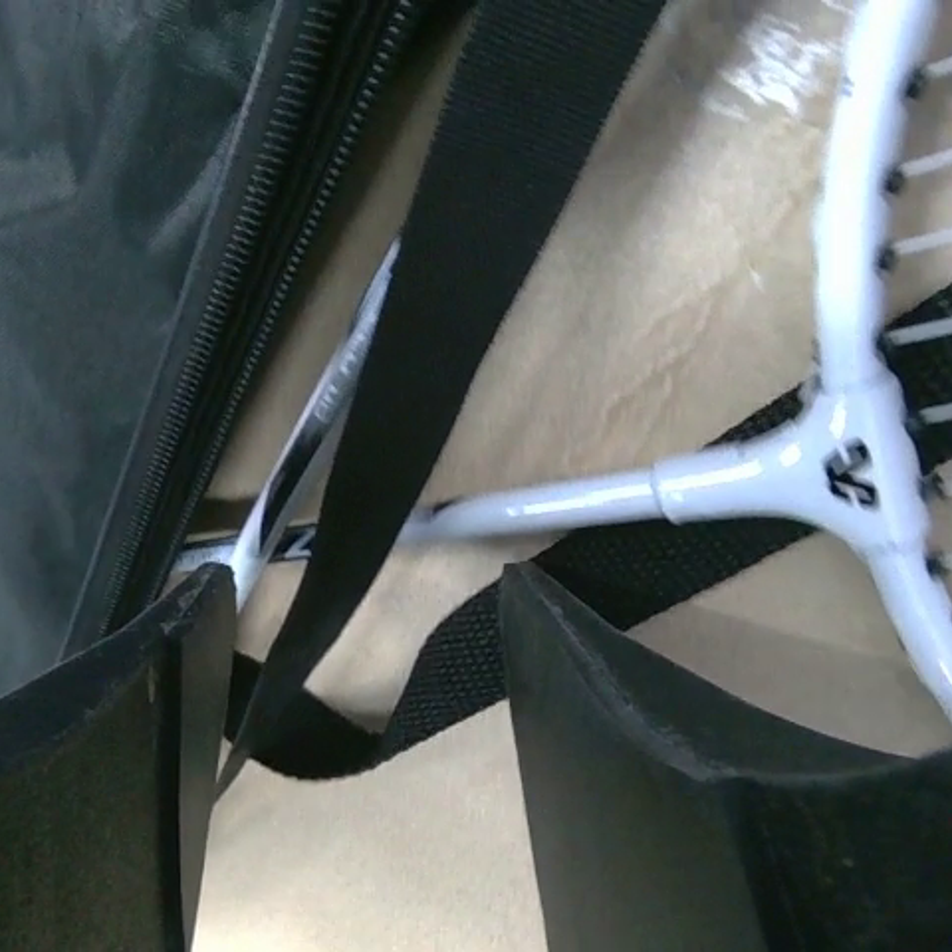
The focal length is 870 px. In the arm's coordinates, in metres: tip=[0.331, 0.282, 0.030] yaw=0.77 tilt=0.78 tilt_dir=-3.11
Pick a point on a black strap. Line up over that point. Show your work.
Black strap: at (550, 50)
Where the gripper would land: (378, 571)
Error right in the picture: about 0.028 m
Error up in the picture: about 0.081 m
Picture right, in the arm's axes = (cos(yaw), sin(yaw)) = (cos(0.77), sin(0.77)) = (0.718, 0.696)
Picture up, in the arm's axes = (-sin(yaw), cos(yaw)) = (-0.696, 0.718)
Move = error right * picture right + error up * picture up = 0.028 * (0.718, 0.696) + 0.081 * (-0.696, 0.718) = (-0.036, 0.078) m
New position = tip + move = (0.331, 0.282) + (-0.036, 0.078) = (0.295, 0.360) m
Length of the move = sqrt((-0.036)^2 + 0.078^2) = 0.086 m
Lined up already (within 0.02 m)? 0.086 >= 0.02, so no
